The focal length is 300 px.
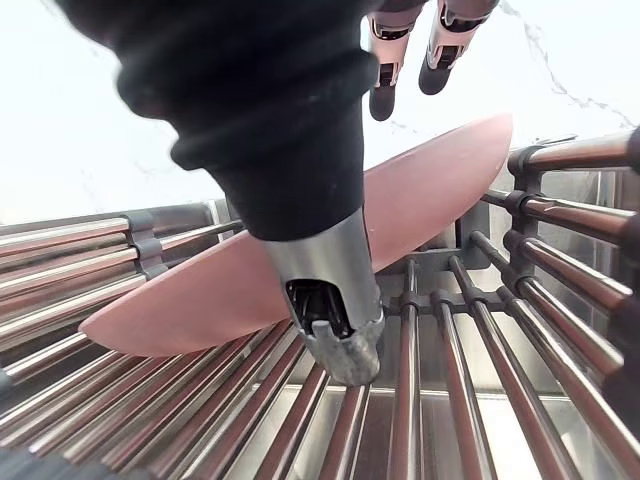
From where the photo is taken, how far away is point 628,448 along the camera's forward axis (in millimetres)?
53

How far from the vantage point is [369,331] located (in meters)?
0.069

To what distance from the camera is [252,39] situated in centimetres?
3.6

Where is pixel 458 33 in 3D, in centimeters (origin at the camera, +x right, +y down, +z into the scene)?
(5.9, -8.9, 12.3)

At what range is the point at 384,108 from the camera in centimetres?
19.5

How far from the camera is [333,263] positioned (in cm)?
6.1

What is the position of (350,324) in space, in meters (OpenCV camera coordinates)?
(0.008, 0.016, 0.066)

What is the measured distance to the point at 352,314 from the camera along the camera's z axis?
0.066m

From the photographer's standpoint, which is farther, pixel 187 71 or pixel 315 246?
pixel 315 246

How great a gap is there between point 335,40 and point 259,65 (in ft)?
0.035

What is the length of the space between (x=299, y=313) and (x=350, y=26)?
2.04 inches

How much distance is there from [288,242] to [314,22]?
0.110 ft

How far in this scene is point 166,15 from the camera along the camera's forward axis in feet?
0.117

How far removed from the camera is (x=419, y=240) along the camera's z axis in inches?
4.43

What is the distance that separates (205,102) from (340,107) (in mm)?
19

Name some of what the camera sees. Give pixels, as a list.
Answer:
- pink dish (251, 290)
